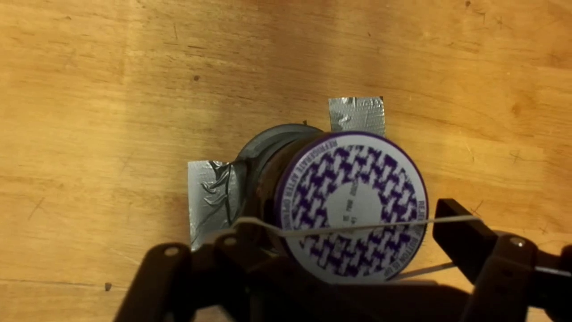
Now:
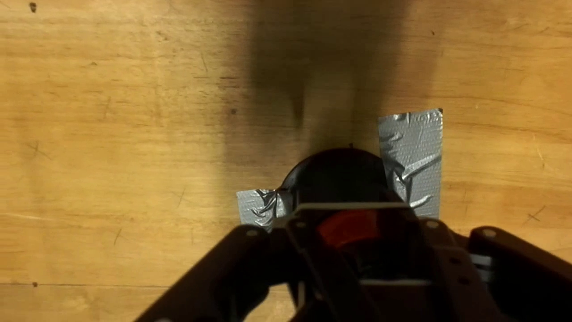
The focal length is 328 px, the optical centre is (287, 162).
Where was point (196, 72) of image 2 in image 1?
[167, 38]
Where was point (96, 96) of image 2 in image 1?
[61, 47]
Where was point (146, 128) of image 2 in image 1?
[105, 84]
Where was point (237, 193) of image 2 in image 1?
[189, 163]
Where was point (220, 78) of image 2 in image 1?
[188, 47]
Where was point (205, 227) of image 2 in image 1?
[146, 202]
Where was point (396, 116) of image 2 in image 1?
[344, 99]
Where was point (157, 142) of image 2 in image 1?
[113, 99]
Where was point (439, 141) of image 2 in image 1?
[383, 127]
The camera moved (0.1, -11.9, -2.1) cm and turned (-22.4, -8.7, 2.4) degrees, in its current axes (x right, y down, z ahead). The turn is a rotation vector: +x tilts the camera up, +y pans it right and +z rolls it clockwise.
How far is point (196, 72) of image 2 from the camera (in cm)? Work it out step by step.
In image 1: (167, 38)
Lens distortion: small
Without the rotation = (167, 38) rotated by (22.4, 8.7, -2.4) degrees = (189, -126)
Shift in y = -126 - 72 = -198 px
Pixels from centre = -126 - 162 = -288 px
Depth = (focal length * move down - pixels from centre * move ahead) / shift = (328 * (-11.9) - (-288) * (-2.1)) / (-198) = (-3903.2 - 604.8) / (-198) = -4508 / (-198) = 22.8 cm
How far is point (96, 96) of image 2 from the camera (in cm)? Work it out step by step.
In image 1: (61, 47)
Lens distortion: small
Without the rotation = (61, 47) rotated by (22.4, 8.7, -2.4) degrees = (78, -96)
Shift in y = -96 - 96 = -192 px
Pixels from centre = -96 - 162 = -258 px
Depth = (focal length * move down - pixels from centre * move ahead) / shift = (328 * (-11.9) - (-258) * (-2.1)) / (-192) = (-3903.2 - 541.8) / (-192) = -4445 / (-192) = 23.2 cm
